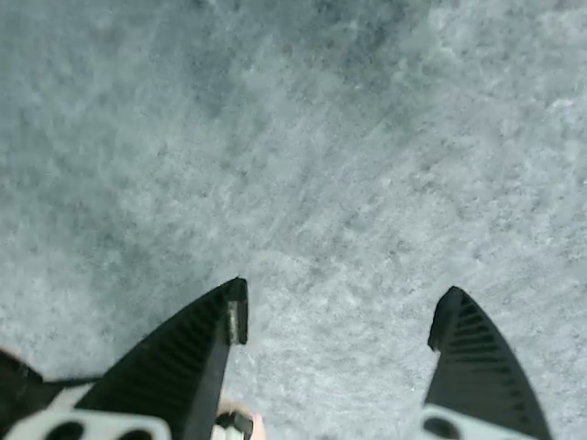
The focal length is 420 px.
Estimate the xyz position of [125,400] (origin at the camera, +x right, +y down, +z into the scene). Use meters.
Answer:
(-0.031, 0.035, 0.079)

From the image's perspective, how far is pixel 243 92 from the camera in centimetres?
15.2

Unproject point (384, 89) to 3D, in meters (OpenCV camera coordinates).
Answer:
(0.035, -0.046, 0.152)

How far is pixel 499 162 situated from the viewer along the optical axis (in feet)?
0.532

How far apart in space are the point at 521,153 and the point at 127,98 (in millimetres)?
150

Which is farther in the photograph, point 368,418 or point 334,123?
point 368,418

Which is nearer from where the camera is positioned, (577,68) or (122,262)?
(577,68)

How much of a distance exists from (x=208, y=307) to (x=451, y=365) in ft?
0.199

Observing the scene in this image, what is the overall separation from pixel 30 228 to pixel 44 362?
0.071 m

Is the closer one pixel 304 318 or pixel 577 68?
pixel 577 68

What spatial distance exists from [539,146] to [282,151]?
98 mm

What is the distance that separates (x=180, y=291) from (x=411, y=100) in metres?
0.125

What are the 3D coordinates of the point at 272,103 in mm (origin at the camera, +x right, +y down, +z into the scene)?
(-5, -42, 154)

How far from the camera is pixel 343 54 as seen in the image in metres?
0.147

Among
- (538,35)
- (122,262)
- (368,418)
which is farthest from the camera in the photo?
(368,418)

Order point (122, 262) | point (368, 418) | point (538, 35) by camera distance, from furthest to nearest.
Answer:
point (368, 418)
point (122, 262)
point (538, 35)

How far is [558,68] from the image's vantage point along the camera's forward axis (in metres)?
0.148

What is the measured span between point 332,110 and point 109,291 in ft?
0.406

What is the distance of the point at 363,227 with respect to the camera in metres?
0.174

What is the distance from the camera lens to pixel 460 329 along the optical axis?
10.2 cm

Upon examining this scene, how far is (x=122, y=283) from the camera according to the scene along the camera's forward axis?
7.24 inches

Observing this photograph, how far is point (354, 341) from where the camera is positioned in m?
0.197

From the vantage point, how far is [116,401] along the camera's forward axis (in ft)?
0.259
